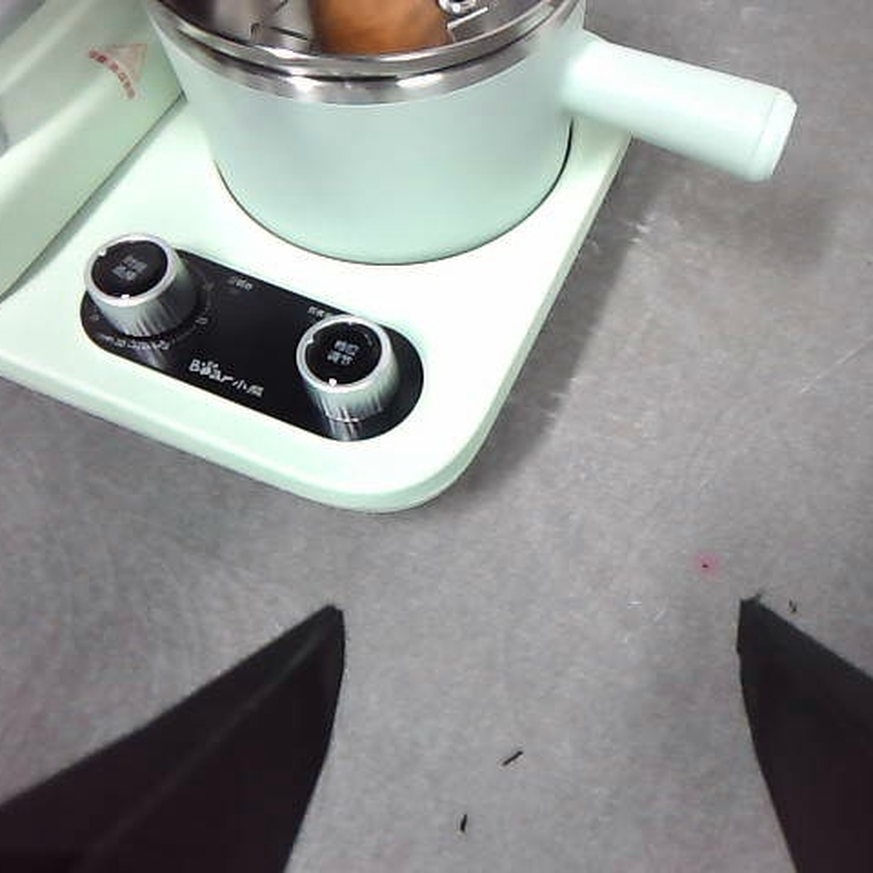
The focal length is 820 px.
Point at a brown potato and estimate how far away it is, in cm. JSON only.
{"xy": [362, 31], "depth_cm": 29.7}
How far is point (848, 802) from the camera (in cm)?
8.7
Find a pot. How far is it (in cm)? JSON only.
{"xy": [410, 155], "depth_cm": 27.7}
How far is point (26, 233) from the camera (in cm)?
30.8
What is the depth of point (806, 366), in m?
0.376
